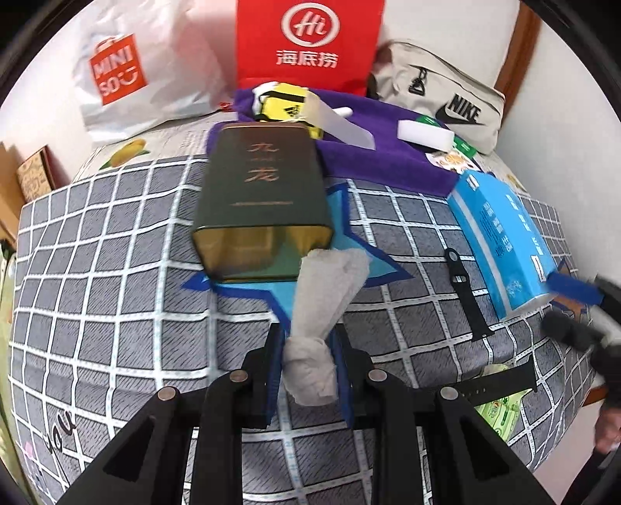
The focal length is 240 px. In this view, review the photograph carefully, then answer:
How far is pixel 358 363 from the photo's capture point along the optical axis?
87 millimetres

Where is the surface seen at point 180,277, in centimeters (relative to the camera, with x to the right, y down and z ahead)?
(-9.1, 0.5, 15.5)

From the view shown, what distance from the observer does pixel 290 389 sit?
0.338 ft

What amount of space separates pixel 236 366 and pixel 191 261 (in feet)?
0.276

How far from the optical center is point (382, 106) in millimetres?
324

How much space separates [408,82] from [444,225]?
30.7 cm

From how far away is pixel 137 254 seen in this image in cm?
16.0

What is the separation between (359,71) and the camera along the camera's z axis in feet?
0.956

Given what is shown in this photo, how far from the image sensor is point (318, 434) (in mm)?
117

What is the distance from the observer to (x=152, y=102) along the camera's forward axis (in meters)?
0.218

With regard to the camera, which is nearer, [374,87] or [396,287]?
[396,287]

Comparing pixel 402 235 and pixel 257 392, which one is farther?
pixel 402 235

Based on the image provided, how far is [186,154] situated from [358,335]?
276 mm

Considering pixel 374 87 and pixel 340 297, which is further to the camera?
pixel 374 87

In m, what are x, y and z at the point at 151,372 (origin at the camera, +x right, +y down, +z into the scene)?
(-0.099, 0.066, 0.119)

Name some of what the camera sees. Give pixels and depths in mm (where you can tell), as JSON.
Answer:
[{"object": "crumpled white tissue", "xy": [326, 295], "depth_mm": 120}, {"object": "Nike pouch", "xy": [446, 101], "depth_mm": 304}, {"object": "checked bedspread", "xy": [117, 272], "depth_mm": 151}, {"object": "purple towel", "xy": [369, 155], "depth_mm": 210}, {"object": "dark green tin box", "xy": [264, 202], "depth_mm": 122}, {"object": "red bag", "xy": [307, 43]}]

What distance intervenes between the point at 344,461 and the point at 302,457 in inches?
1.02

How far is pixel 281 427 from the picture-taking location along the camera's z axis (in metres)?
0.117
